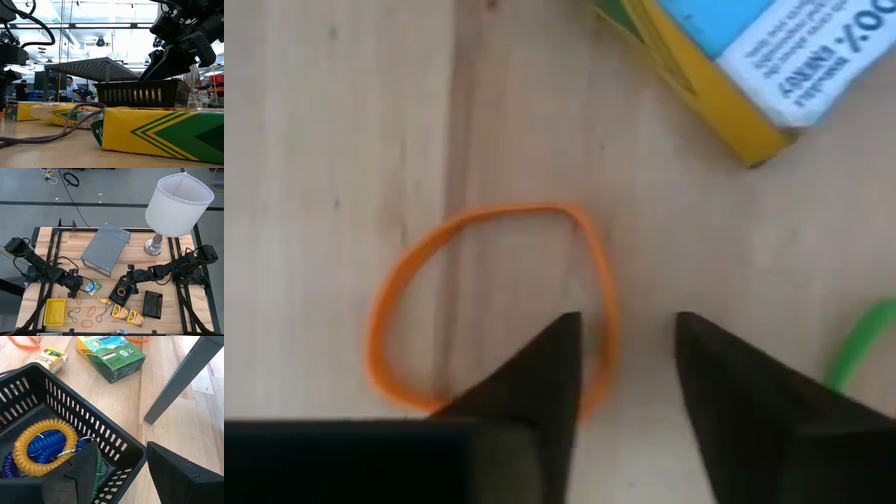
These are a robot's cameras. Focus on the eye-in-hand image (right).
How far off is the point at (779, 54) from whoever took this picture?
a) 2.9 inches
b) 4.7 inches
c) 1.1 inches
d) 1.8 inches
a) 2.9 inches
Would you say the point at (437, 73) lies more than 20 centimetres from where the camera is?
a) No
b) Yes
a) No
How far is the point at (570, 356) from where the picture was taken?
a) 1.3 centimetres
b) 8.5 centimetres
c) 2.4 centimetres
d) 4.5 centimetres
b) 8.5 centimetres
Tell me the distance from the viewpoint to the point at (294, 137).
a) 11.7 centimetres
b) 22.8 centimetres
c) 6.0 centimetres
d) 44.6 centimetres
a) 11.7 centimetres
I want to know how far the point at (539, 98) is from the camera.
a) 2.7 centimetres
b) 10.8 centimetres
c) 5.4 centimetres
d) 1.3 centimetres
b) 10.8 centimetres
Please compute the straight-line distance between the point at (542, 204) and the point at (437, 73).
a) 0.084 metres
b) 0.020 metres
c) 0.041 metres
c) 0.041 metres
